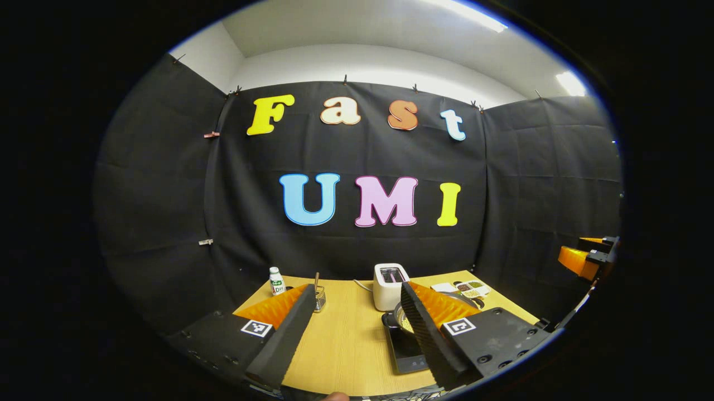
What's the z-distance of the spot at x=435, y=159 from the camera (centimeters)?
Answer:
The depth is 101.5 centimeters.
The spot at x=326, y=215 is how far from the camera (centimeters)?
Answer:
Somewhere near 97.2 centimeters.
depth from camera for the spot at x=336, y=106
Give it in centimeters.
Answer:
94.0 centimeters.
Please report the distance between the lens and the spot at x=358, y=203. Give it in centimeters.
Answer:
It's 98.4 centimeters away.
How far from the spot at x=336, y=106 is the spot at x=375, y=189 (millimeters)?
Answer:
Approximately 632 millimeters.
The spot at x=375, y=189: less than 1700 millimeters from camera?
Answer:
yes
